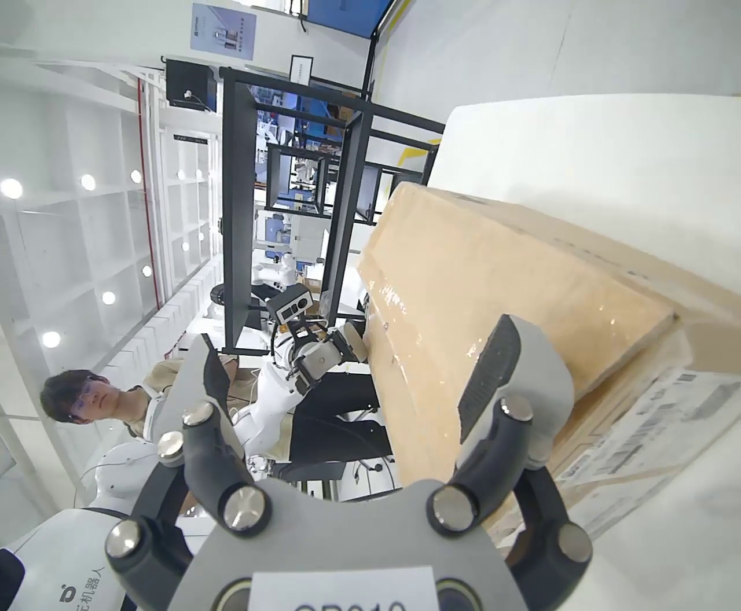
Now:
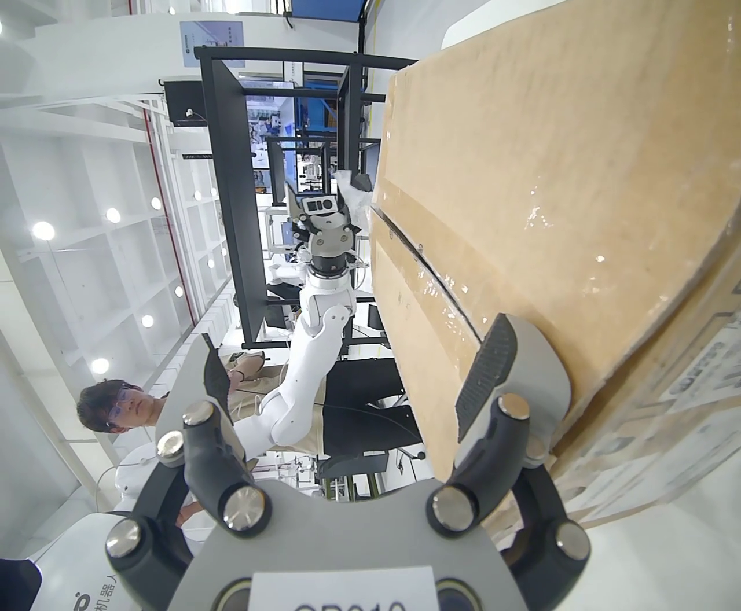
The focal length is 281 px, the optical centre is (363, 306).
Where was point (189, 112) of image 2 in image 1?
[187, 94]
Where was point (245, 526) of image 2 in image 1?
on the gripper
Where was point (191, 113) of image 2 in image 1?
[190, 95]
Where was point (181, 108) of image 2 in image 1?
[180, 89]
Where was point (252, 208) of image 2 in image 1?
[249, 216]
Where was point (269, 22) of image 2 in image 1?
[283, 22]
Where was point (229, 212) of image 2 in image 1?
[230, 222]
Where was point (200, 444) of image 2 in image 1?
on the gripper
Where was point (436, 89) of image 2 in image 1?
[450, 222]
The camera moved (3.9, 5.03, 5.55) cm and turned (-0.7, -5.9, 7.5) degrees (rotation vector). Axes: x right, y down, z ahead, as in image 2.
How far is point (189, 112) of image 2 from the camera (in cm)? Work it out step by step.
In image 1: (187, 94)
Lens distortion: too large to triangulate
Depth ≈ 275.7 cm
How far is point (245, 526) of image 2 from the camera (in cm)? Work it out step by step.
In image 1: it moves with the camera, so can't triangulate
Depth ≈ 5.2 cm
